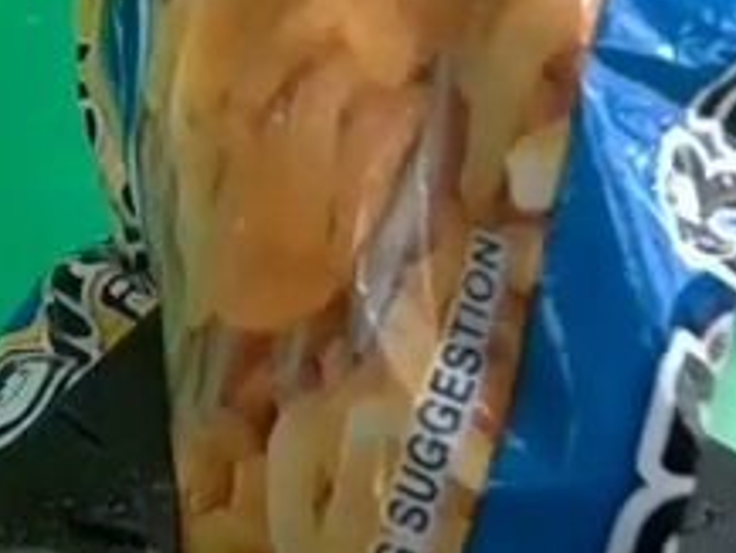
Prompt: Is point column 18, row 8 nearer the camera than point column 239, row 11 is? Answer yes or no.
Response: No

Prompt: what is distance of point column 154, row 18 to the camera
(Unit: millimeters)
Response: 82

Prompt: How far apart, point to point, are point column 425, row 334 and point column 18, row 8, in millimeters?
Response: 283

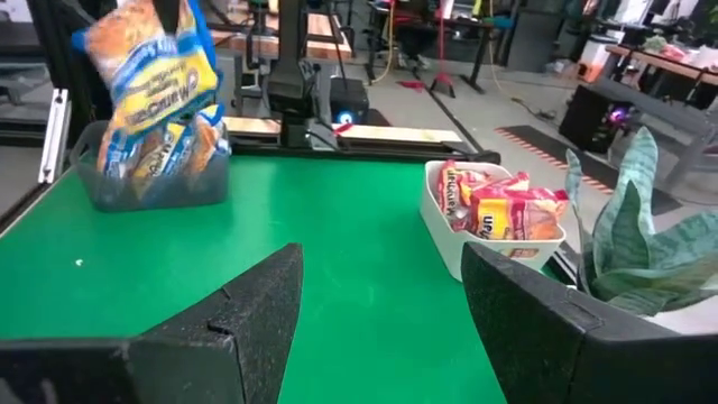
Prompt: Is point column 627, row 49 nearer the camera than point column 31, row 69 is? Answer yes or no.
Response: No

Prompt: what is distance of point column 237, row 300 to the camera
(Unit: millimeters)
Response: 71

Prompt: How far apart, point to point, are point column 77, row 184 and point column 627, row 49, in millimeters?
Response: 4094

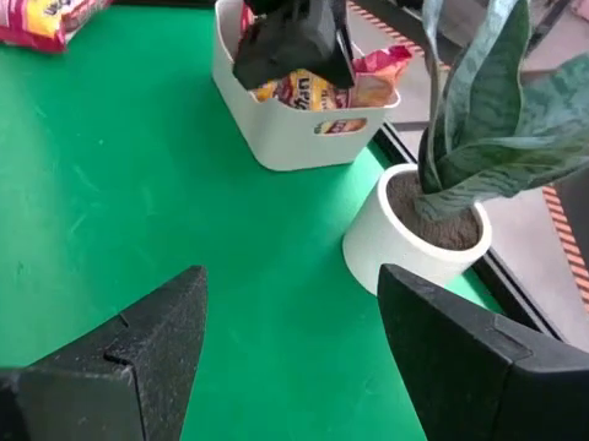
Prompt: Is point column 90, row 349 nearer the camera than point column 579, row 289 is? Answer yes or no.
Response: Yes

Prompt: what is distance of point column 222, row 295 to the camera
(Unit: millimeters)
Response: 294

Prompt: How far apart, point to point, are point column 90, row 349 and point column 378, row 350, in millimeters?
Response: 271

